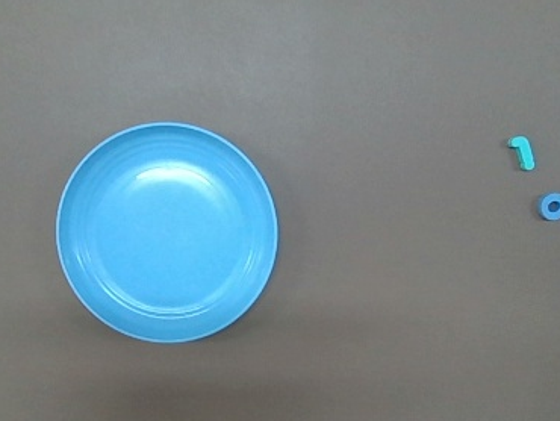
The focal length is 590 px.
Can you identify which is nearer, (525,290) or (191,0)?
(191,0)

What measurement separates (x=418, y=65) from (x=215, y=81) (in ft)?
0.60

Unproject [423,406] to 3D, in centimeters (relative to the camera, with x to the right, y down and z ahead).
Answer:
(14.0, 19.3, 57.6)

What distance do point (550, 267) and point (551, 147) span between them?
112mm

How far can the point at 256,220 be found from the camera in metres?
0.54

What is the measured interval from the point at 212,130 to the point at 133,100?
0.08 meters

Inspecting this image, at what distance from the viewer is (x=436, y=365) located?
0.57m

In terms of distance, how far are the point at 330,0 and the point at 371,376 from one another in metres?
0.35

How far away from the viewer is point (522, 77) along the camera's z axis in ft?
1.87

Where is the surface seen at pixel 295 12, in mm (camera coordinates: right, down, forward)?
(13, -174, 543)

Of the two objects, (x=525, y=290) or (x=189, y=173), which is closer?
(x=189, y=173)

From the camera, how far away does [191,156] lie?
20.94 inches

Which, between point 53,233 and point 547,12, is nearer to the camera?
point 53,233

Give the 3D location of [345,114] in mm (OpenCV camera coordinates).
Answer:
(58, -86, 553)

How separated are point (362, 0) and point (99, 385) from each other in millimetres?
431

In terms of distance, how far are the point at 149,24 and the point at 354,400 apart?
1.314ft

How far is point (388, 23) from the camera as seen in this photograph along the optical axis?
0.55 metres

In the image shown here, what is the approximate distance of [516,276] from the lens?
579mm

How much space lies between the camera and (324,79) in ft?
1.80

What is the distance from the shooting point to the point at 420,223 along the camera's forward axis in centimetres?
56.6

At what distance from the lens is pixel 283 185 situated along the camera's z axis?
551mm
